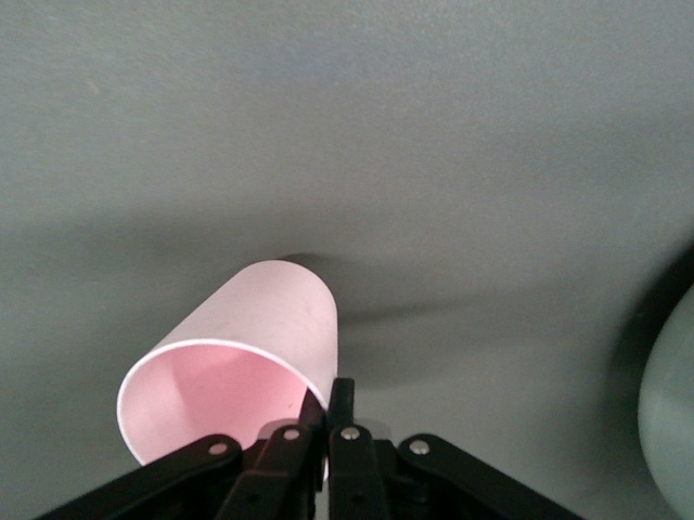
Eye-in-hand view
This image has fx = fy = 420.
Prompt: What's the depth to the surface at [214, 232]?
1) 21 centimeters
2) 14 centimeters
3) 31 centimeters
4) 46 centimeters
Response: 1) 21 centimeters

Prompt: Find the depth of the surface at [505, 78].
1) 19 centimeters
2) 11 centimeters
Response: 1) 19 centimeters

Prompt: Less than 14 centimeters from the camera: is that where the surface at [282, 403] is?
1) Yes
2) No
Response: 2) No

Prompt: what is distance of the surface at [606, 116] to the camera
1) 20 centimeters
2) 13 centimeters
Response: 1) 20 centimeters

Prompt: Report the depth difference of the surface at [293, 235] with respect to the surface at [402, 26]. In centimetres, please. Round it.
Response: 3 centimeters.

